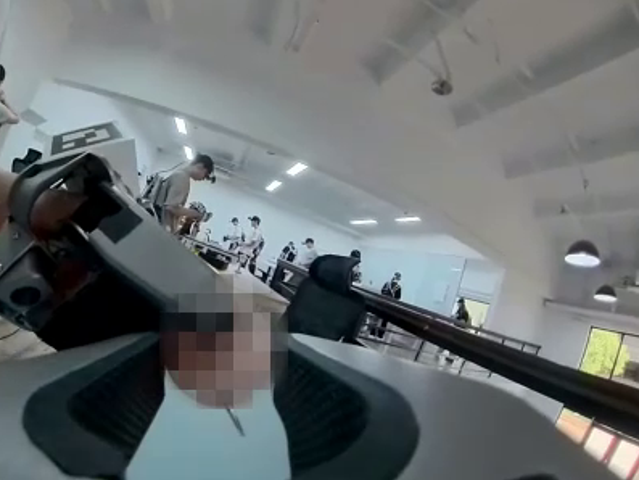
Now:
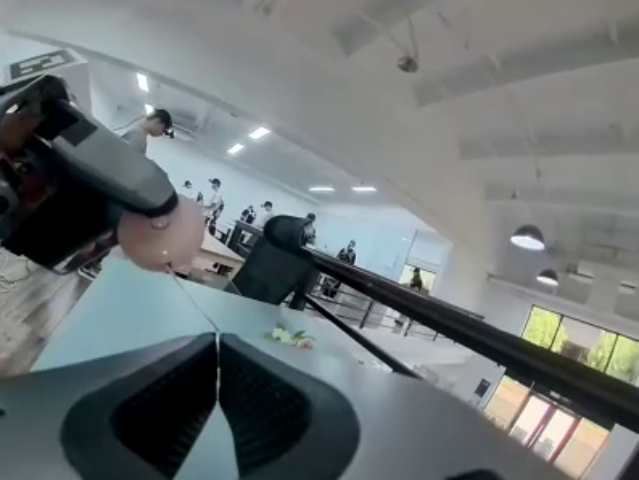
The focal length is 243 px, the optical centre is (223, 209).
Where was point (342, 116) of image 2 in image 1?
[380, 146]
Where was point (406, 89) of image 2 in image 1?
[442, 111]
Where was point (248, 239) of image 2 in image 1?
[290, 277]
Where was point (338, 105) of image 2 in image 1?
[375, 135]
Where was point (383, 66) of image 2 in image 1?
[417, 91]
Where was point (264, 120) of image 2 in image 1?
[302, 156]
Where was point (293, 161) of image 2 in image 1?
[333, 195]
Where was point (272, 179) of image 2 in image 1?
[312, 214]
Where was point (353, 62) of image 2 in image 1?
[385, 90]
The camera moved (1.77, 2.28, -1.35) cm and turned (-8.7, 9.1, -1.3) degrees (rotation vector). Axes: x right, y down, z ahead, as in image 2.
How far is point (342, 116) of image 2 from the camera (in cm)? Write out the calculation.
In image 1: (380, 146)
Lens distortion: too large to triangulate
Depth by eye ≈ 271.6 cm
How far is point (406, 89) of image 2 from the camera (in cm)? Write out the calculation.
In image 1: (442, 111)
Lens distortion: too large to triangulate
Depth by eye ≈ 280.5 cm
